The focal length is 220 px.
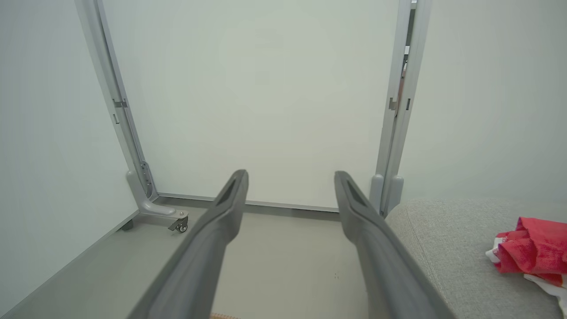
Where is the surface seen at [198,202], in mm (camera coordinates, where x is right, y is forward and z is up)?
(-396, 1019, -205)

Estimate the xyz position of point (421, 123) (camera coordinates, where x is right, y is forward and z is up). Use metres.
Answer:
(0.437, 0.672, 0.111)

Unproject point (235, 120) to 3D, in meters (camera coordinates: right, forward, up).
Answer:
(-0.169, 0.789, 0.141)

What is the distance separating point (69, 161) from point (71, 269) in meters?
0.40

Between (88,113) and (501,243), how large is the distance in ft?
3.29

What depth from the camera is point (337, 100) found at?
0.70m

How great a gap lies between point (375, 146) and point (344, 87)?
0.22m

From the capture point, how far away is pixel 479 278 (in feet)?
0.87

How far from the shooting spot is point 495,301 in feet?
0.77

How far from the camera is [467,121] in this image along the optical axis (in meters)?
0.64

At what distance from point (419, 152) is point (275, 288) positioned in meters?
0.62

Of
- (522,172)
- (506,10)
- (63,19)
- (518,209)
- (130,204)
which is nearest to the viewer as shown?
(518,209)

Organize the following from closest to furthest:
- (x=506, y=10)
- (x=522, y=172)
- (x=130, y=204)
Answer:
(x=506, y=10) < (x=522, y=172) < (x=130, y=204)

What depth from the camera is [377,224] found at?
75 mm

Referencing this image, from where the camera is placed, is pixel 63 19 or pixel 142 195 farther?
pixel 142 195

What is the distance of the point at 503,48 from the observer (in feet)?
1.81

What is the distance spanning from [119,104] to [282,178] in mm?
677

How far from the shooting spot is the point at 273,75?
0.70 metres

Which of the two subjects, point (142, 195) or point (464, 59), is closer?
point (464, 59)

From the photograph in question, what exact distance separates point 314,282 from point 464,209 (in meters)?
0.45

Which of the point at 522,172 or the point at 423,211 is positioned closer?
the point at 423,211

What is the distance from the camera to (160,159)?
925mm

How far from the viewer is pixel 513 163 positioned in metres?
0.65
